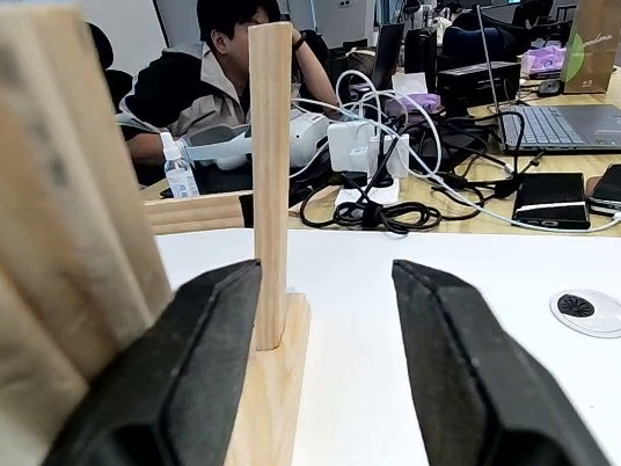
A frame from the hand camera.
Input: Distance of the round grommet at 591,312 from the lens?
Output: 0.281 metres
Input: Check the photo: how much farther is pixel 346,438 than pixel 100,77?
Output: 0.157 metres
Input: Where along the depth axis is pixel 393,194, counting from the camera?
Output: 0.510 metres
